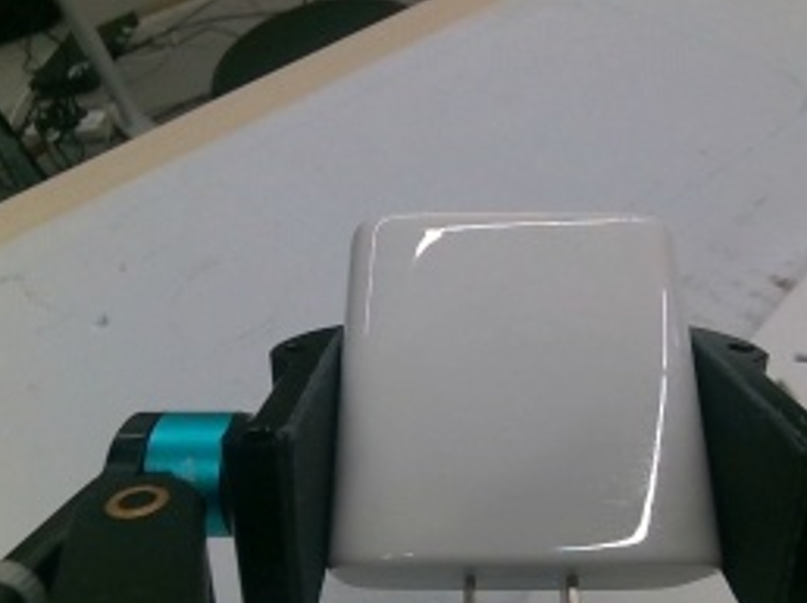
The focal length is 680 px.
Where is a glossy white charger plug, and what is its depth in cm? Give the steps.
Position in the image: (520, 476)
Opposite edges: (339, 463), (705, 463)
Span in pixels = 705 - 339 = 366 px
Actual span ≈ 5.1 cm
Distance from the camera = focal length * actual span / span in pixels = 680 * 5.1 / 366 = 9.5 cm
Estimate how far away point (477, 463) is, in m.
0.093
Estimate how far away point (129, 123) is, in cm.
165.5
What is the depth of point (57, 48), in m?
2.146
